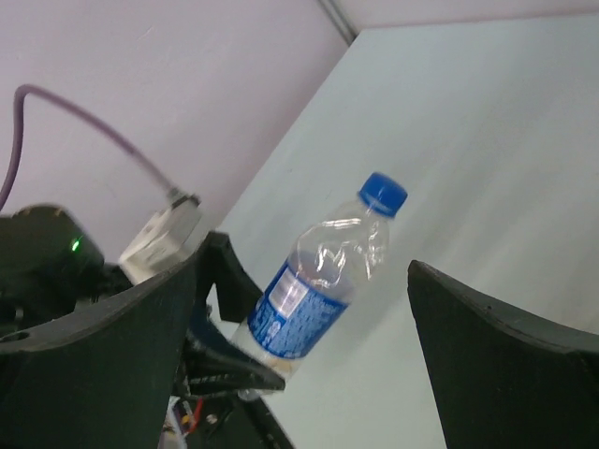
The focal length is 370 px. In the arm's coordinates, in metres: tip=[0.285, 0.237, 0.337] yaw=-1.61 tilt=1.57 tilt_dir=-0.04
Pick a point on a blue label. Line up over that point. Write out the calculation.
Blue label: at (292, 315)
Going straight down, the gripper lands at: (505, 412)
Error right in the picture ≈ -0.092 m
Error up in the picture ≈ 0.046 m
Picture right, in the arm's axes = (cos(yaw), sin(yaw)) = (cos(-1.61), sin(-1.61)) = (-0.039, -0.999)
Picture up, in the arm's axes = (-sin(yaw), cos(yaw)) = (0.999, -0.039)
Move = error right * picture right + error up * picture up = -0.092 * (-0.039, -0.999) + 0.046 * (0.999, -0.039) = (0.050, 0.090) m
Goal = tip + move = (0.285, 0.237) + (0.050, 0.090) = (0.335, 0.327) m
Distance to move = sqrt(0.050^2 + 0.090^2) = 0.103 m
Lined up to begin with (within 0.02 m)? 0.103 >= 0.02, so no
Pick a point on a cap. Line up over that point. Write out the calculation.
Cap: at (381, 194)
Going straight down, the gripper lands at: (505, 412)
Error right in the picture ≈ 0.012 m (measured in the arm's xy plane; from this camera angle, the point appears left of the landing spot)
Error up in the picture ≈ 0.090 m
Picture right, in the arm's axes = (cos(yaw), sin(yaw)) = (cos(-1.61), sin(-1.61)) = (-0.039, -0.999)
Picture up, in the arm's axes = (-sin(yaw), cos(yaw)) = (0.999, -0.039)
Move = error right * picture right + error up * picture up = 0.012 * (-0.039, -0.999) + 0.090 * (0.999, -0.039) = (0.089, -0.015) m
Goal = tip + move = (0.285, 0.237) + (0.089, -0.015) = (0.374, 0.222) m
Distance to move = sqrt(0.089^2 + (-0.015)^2) = 0.090 m
Lined up to begin with (within 0.02 m)? 0.090 >= 0.02, so no
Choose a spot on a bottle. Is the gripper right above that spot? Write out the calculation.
Bottle: at (338, 254)
Going straight down, the gripper lands at: (505, 412)
Error right in the picture ≈ -0.036 m
Error up in the picture ≈ 0.071 m
Picture right, in the arm's axes = (cos(yaw), sin(yaw)) = (cos(-1.61), sin(-1.61)) = (-0.039, -0.999)
Picture up, in the arm's axes = (-sin(yaw), cos(yaw)) = (0.999, -0.039)
Move = error right * picture right + error up * picture up = -0.036 * (-0.039, -0.999) + 0.071 * (0.999, -0.039) = (0.072, 0.033) m
Goal = tip + move = (0.285, 0.237) + (0.072, 0.033) = (0.357, 0.270) m
Distance to move = sqrt(0.072^2 + 0.033^2) = 0.079 m
Lined up (within 0.02 m)? 0.079 >= 0.02, so no
